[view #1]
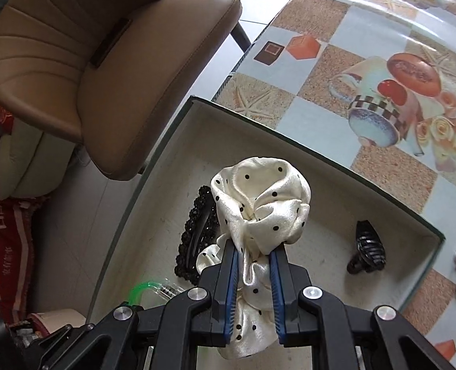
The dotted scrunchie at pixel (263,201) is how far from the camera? 11.7 centimeters
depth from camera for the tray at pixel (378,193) 12.4 centimeters
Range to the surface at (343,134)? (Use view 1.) 16.8 centimeters
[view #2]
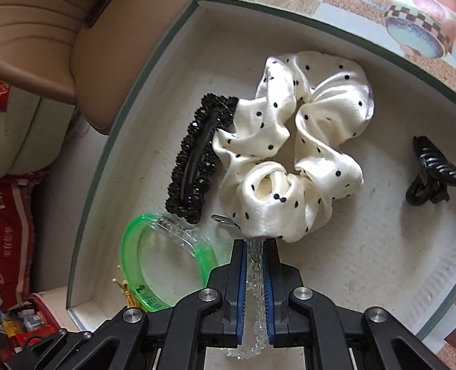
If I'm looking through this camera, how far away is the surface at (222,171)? 14.2 centimeters
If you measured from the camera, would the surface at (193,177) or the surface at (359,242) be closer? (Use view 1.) the surface at (359,242)
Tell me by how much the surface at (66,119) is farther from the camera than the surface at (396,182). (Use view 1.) 37.4 centimeters
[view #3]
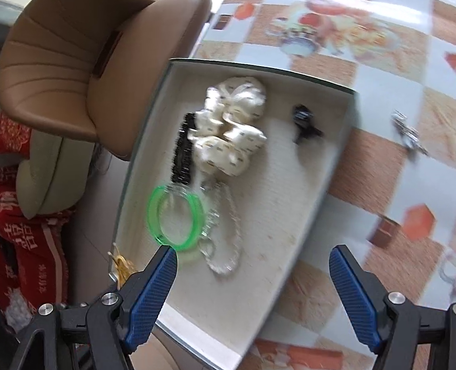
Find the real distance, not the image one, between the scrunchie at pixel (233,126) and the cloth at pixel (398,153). 14.5 centimeters
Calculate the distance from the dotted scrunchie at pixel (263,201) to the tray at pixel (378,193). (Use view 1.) 7.2 centimeters
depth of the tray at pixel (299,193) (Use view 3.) 20.6 centimeters
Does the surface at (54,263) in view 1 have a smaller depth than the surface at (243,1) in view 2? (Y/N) N
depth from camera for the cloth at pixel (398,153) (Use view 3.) 16.6 centimeters
